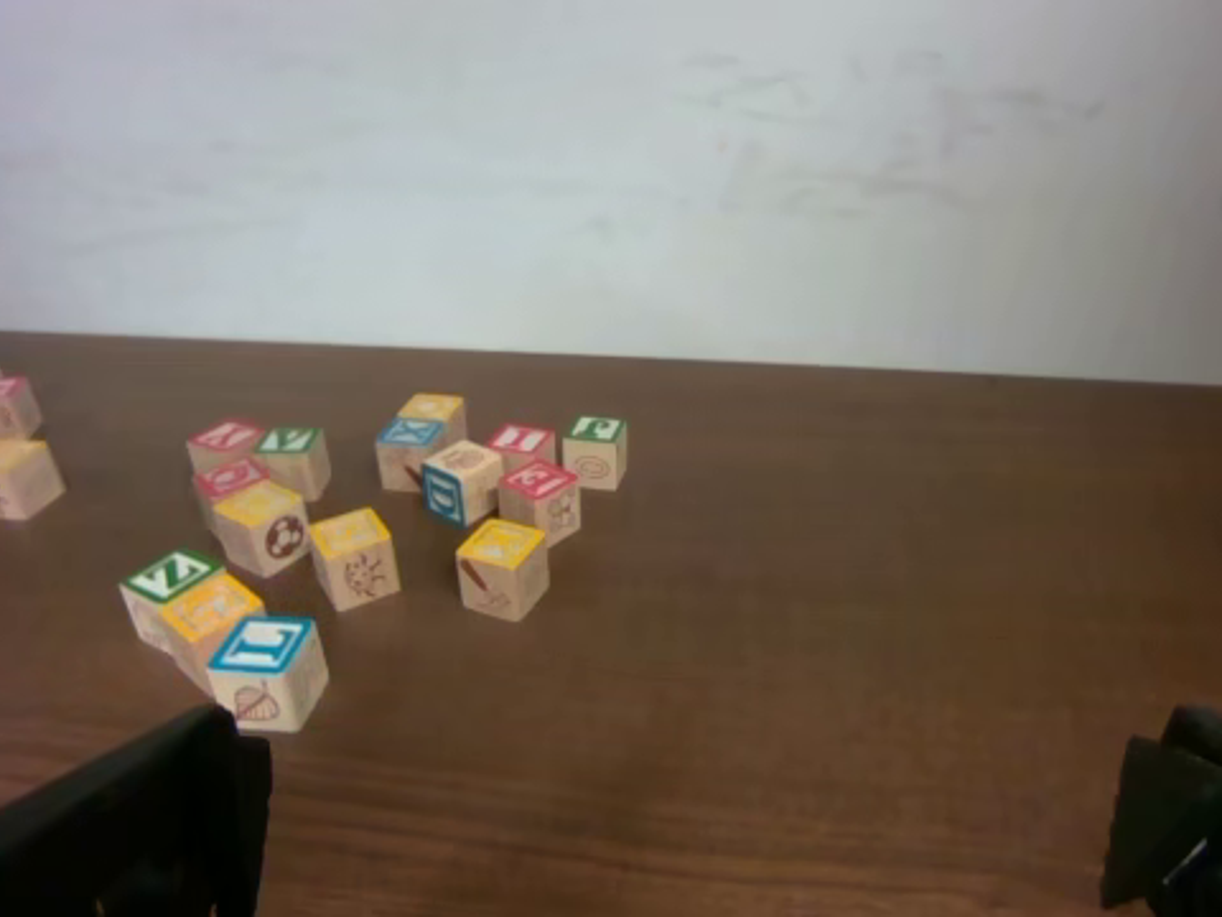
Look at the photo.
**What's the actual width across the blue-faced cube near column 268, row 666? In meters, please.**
Approx. 0.042 m

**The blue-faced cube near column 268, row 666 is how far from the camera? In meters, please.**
Approx. 0.299 m

